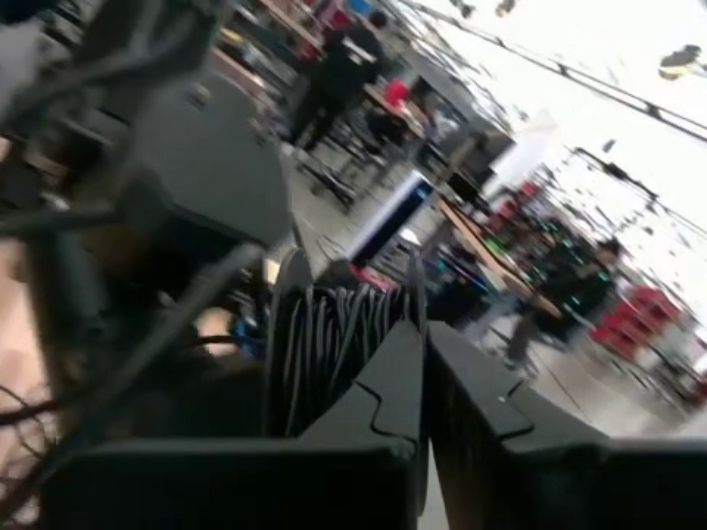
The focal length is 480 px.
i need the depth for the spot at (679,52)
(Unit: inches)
~138.2 in

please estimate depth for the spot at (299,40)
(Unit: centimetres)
~435.0 cm

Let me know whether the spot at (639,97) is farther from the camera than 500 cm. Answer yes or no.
No

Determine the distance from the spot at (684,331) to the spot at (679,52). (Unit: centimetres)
~258.6 cm

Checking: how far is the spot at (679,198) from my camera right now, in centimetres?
~410.2 cm

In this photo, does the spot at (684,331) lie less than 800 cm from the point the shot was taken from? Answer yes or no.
Yes

